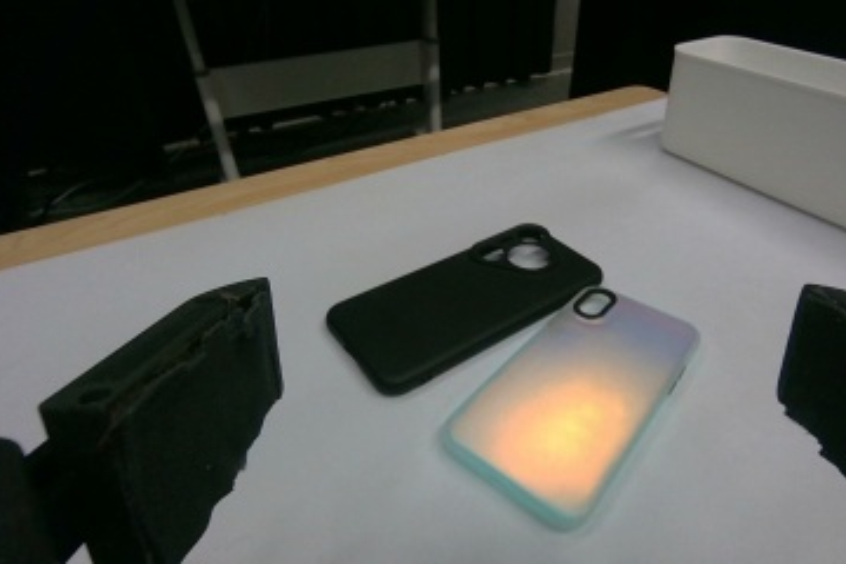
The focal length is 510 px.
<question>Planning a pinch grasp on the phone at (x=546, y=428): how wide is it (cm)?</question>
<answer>7.1</answer>
